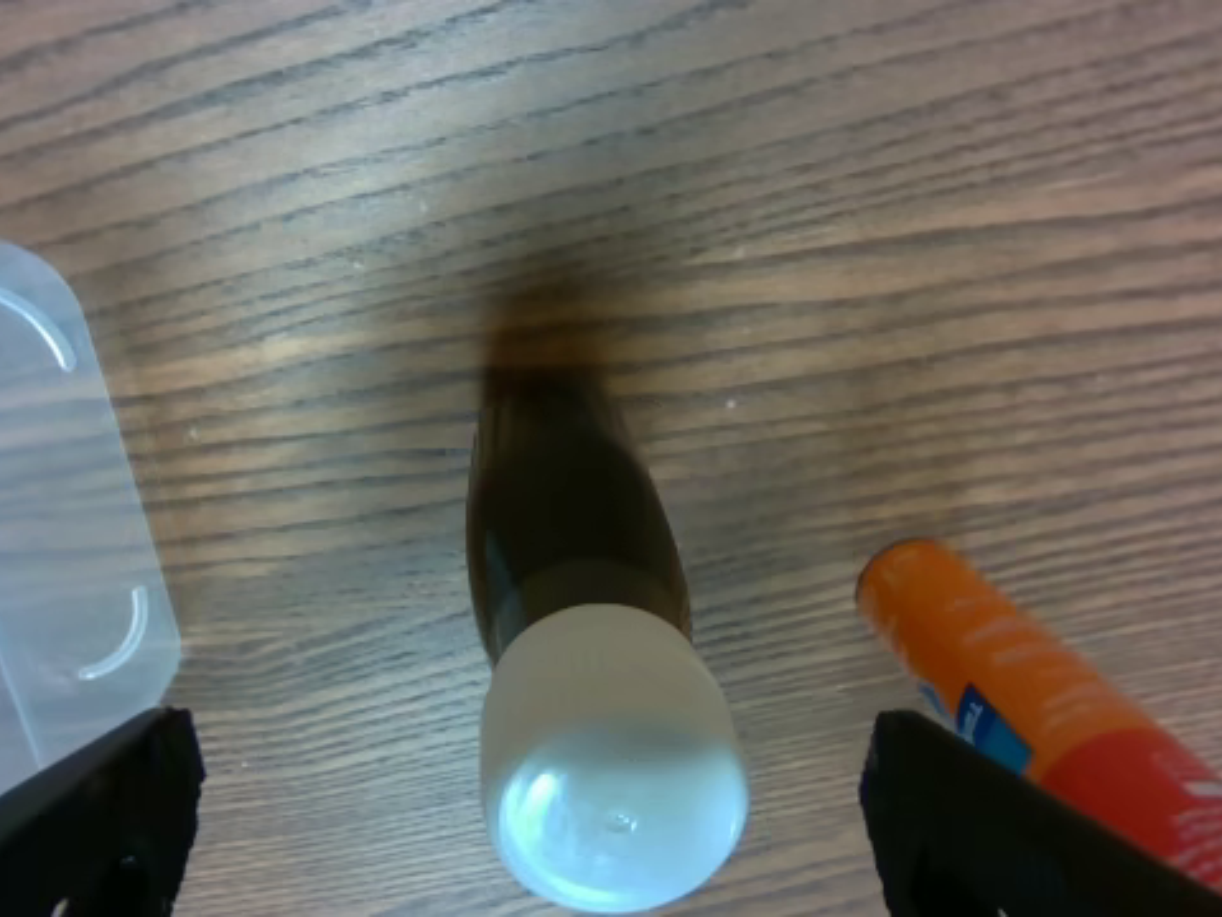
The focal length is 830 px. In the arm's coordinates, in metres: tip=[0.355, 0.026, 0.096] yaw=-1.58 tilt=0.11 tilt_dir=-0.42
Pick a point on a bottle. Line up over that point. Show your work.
Bottle: pixel (614, 775)
Spot straight below the gripper: (517, 758)
Offset right in the picture ≈ 0.011 m
Offset up in the picture ≈ 0.003 m
Picture right, in the arm's axes = (cos(yaw), sin(yaw)) = (cos(-1.58), sin(-1.58)) = (-0.009, -1.000)
Picture up, in the arm's axes = (-sin(yaw), cos(yaw)) = (1.000, -0.009)
Move = offset right · picture right + offset up · picture up = 0.011 · (-0.009, -1.000) + 0.003 · (1.000, -0.009) = (0.003, -0.011) m
Target = tip + move = (0.355, 0.026) + (0.003, -0.011) = (0.358, 0.015) m
Length of the move = √(0.003² + (-0.011)²) = 0.011 m
Lined up before the move (within 0.02 m)? 0.011 < 0.02, so yes
